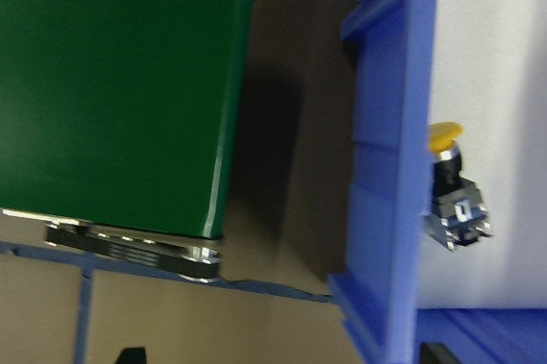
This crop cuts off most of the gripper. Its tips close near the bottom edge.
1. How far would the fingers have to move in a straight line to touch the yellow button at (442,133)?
200 mm
